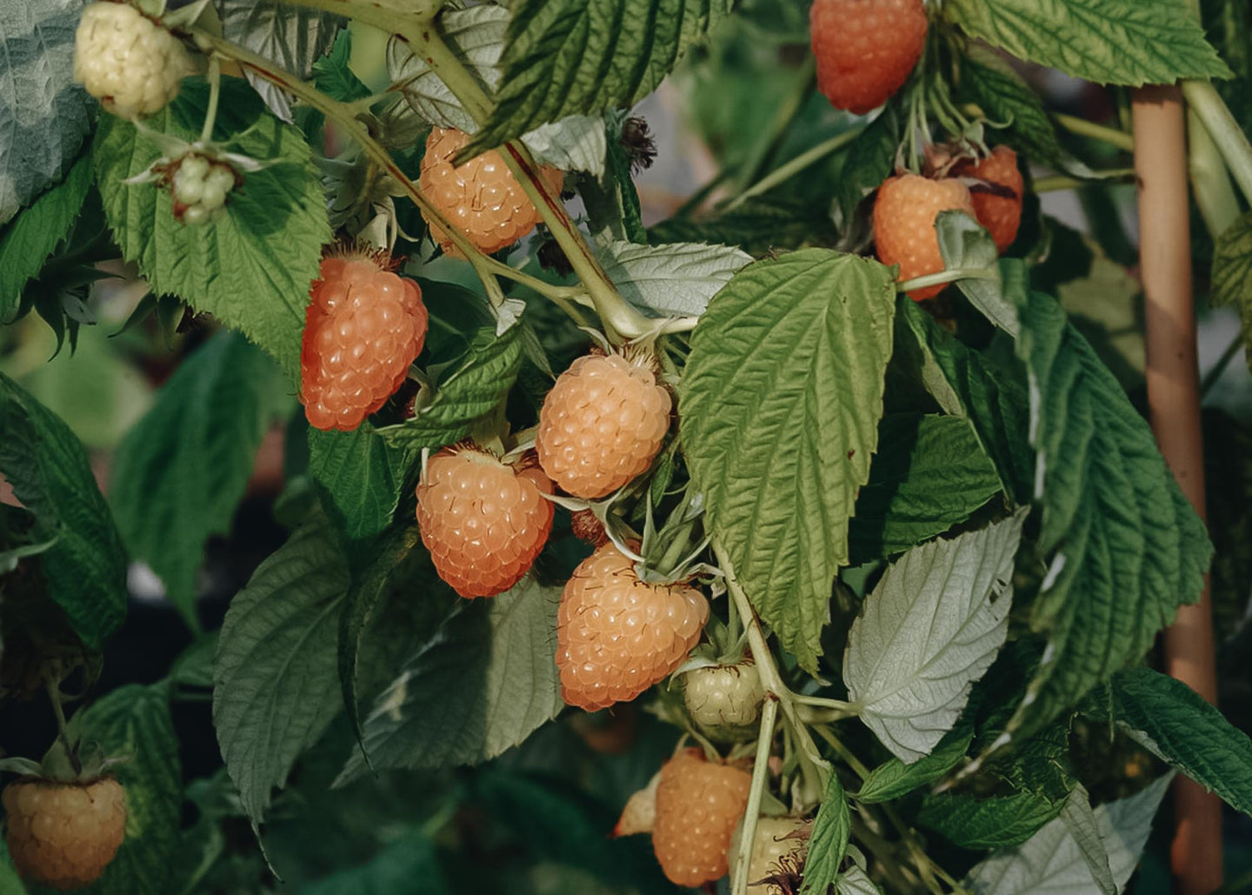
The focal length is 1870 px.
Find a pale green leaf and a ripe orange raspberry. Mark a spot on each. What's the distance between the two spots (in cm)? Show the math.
Pale green leaf: at (799, 404), depth ≈ 25.3 cm
Ripe orange raspberry: at (357, 339), depth ≈ 25.4 cm
Gap across the image ≈ 6.0 cm
Depth gap = 25.4 − 25.3 = 0.1 cm
Straight-line distance = √(gap across the image² + depth gap²) = √(6.0² + 0.1²) = 6.0 cm
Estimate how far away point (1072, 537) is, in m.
0.232
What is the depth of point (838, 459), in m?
0.248
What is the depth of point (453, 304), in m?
0.295
